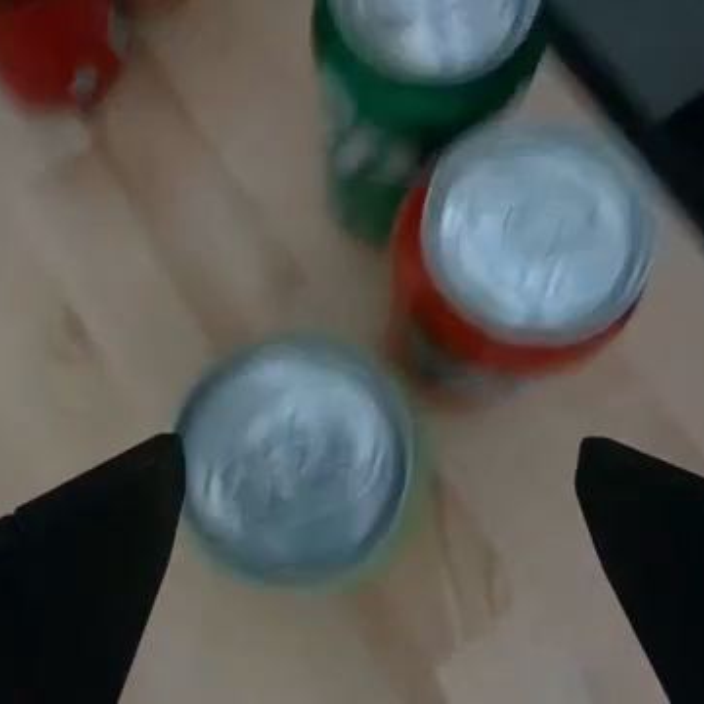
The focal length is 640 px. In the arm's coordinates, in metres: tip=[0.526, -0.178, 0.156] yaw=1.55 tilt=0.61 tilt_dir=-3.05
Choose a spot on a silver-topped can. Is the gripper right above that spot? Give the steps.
Silver-topped can: pixel (294, 460)
Where the gripper would land: (389, 479)
Error right in the picture ≈ -0.020 m
Error up in the picture ≈ 0.005 m
Picture right, in the arm's axes = (cos(yaw), sin(yaw)) = (cos(1.55), sin(1.55)) = (0.021, 1.000)
Picture up, in the arm's axes = (-sin(yaw), cos(yaw)) = (-1.000, 0.021)
Move = error right × picture right + error up × picture up = -0.020 × (0.021, 1.000) + 0.005 × (-1.000, 0.021) = (-0.005, -0.020) m
New position = tip + move = (0.526, -0.178) + (-0.005, -0.020) = (0.521, -0.198) m
Distance to move = √((-0.005)² + (-0.020)²) = 0.021 m
Lined up (within 0.02 m)? 0.021 ≥ 0.02, so no
